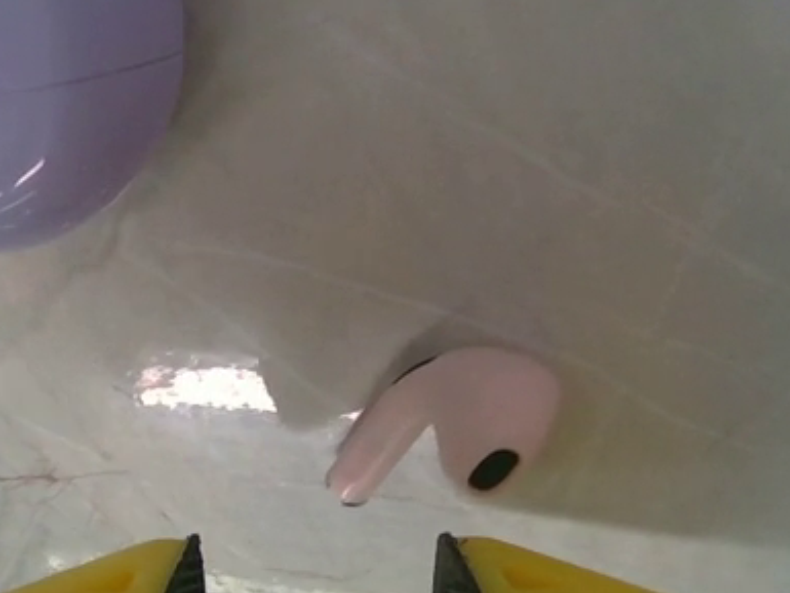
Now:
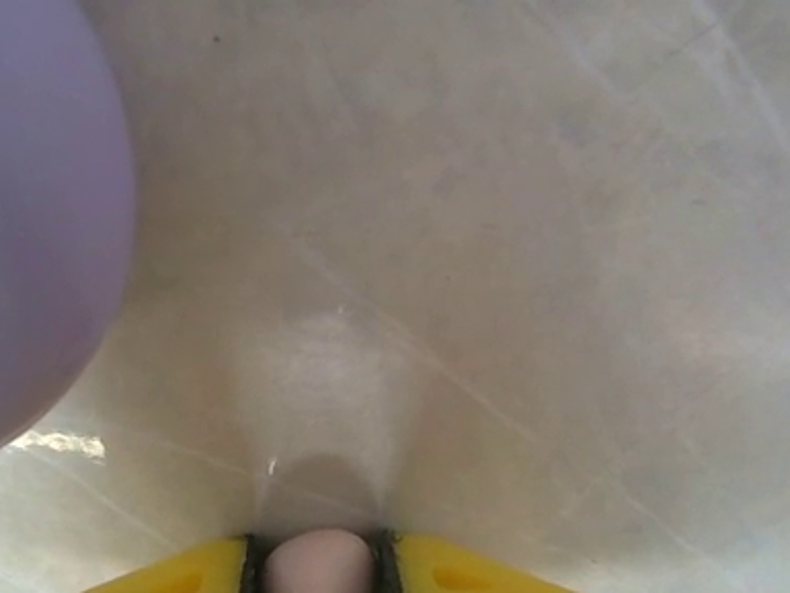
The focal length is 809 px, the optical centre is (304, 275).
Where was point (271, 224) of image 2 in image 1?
[305, 16]
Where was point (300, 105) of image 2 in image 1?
out of view
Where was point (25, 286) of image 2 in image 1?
[73, 4]
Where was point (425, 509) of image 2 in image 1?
[524, 308]
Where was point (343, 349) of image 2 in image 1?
[395, 130]
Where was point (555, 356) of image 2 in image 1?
[592, 96]
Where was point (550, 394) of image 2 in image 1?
[604, 143]
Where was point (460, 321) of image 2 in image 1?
[488, 76]
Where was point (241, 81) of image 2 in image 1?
out of view
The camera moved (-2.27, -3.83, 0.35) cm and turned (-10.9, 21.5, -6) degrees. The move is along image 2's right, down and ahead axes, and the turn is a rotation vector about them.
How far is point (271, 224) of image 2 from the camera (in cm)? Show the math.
In image 1: (305, 16)
Lens distortion: small
Corrected for the turn = (305, 16) rotated by (10.9, -21.5, 6) degrees = (14, -210)
Disparity in y = -210 - 224 = -434 px
Pixels from centre = -210 - 275 = -485 px
Depth = (focal length · move down - pixels from centre · move ahead) / disparity = (809 · (-3.83) - (-485) · 0.35) / (-434) = (-3098.47 - (-169.75)) / (-434) = -2928.72 / (-434) = 6.7 cm
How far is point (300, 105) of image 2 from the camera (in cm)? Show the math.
In image 1: out of view, so can't triangulate
Depth by eye ≈ 6.1 cm
